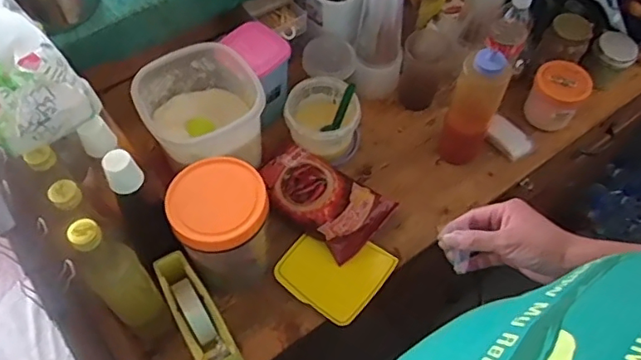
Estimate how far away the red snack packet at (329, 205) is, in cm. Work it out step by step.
Edge pixels: (274, 157), (367, 241)
True size across the line of sight ≈ 19.6 cm
Size in the image = √((367 − 274)² + (241 − 157)²) = 125 px
Focal length ≈ 560 px
Distance = focal length × true size / size in the image = 560 × 19.6 / 125 = 87.8 cm
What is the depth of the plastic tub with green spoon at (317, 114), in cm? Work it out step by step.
Edge pixels: (333, 76), (333, 164)
True size across the line of sight ≈ 14.5 cm
Size in the image = 164 − 76 = 88 px
Distance = focal length × true size / size in the image = 560 × 14.5 / 88 = 92.3 cm
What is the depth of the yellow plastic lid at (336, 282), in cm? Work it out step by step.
Edge pixels: (294, 242), (373, 298)
True size across the line of sight ≈ 14.4 cm
Size in the image = √((373 − 294)² + (298 − 242)²) = 97 px
Distance = focal length × true size / size in the image = 560 × 14.4 / 97 = 83.1 cm
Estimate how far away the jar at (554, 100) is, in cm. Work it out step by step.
Edge pixels: (577, 64), (531, 125)
True size across the line of sight ≈ 13.2 cm
Size in the image = √((577 − 531)² + (125 − 64)²) = 76 px
Distance = focal length × true size / size in the image = 560 × 13.2 / 76 = 97.3 cm
